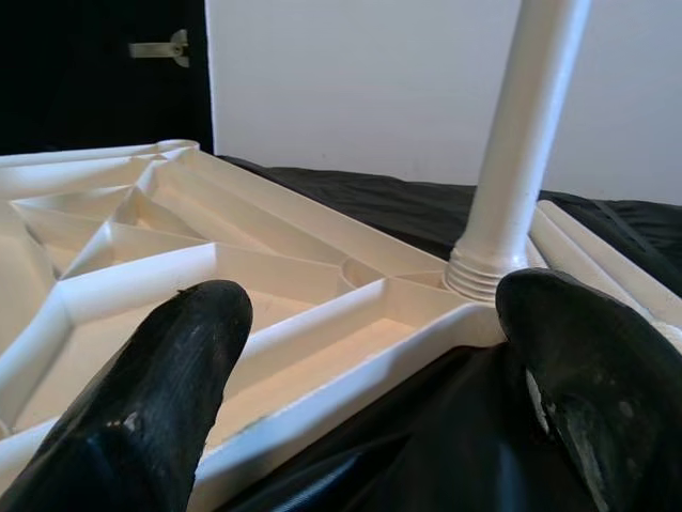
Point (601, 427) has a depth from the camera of 68 mm.
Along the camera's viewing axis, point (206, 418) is 75 mm out.
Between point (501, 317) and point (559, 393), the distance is 28 mm.
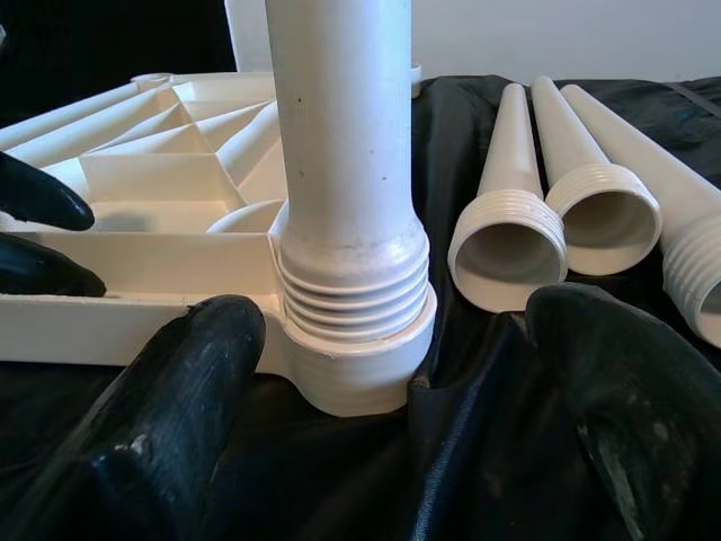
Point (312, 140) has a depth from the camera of 114 mm.
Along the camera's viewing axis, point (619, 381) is 69 mm out.
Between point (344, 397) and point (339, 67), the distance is 98 mm.
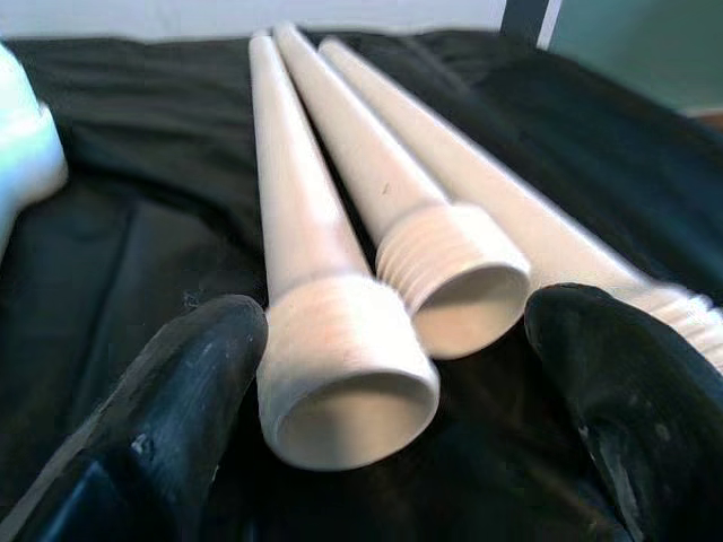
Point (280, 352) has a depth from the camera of 107 mm.
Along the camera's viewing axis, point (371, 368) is 96 mm out.
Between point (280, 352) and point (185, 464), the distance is 43 mm.
